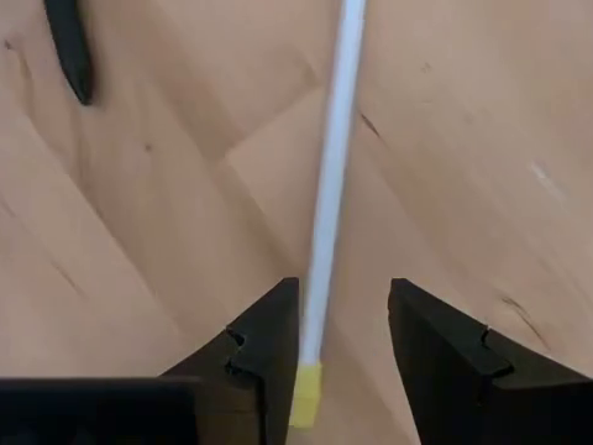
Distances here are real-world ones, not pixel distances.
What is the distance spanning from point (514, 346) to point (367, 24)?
10.3 cm

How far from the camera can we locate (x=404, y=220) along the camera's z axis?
131mm

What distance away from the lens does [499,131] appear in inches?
4.82

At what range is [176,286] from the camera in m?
0.147

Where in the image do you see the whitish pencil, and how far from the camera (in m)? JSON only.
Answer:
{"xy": [329, 174], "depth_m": 0.129}

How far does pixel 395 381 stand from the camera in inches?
5.43

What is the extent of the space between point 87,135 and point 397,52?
0.110 meters

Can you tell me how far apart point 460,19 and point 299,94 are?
5.4 centimetres

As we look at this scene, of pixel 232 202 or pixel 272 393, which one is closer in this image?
pixel 272 393

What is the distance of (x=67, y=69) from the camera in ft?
0.445

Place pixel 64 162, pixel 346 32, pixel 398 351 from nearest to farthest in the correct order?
pixel 398 351 < pixel 346 32 < pixel 64 162

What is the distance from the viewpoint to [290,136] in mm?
133

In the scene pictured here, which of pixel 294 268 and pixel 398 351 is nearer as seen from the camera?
pixel 398 351

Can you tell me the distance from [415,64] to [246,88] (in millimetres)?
55

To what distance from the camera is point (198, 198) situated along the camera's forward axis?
14.1 cm

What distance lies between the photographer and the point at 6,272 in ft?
0.516

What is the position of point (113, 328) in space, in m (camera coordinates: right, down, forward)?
(-0.069, 0.040, 0.153)

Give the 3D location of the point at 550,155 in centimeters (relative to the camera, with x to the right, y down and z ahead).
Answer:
(7.9, -2.1, 12.1)
